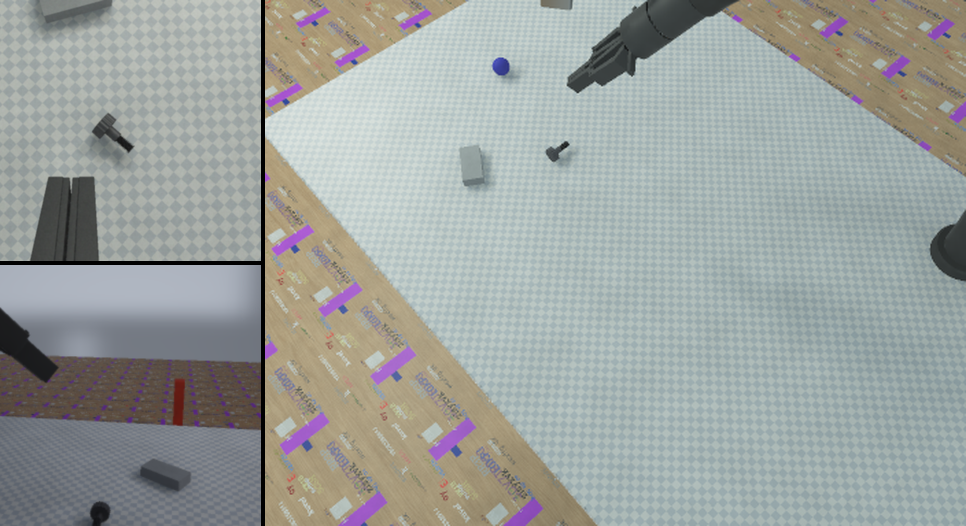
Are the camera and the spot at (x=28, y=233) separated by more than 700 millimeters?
no

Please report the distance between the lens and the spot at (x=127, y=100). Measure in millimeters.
325 millimeters

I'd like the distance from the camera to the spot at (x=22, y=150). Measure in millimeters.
309 millimeters

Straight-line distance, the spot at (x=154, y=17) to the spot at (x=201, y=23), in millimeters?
47 millimeters

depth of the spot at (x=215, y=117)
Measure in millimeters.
331 millimeters

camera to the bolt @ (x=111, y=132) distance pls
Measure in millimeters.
303 millimeters

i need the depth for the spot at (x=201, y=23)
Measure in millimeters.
340 millimeters

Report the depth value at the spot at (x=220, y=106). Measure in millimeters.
333 millimeters

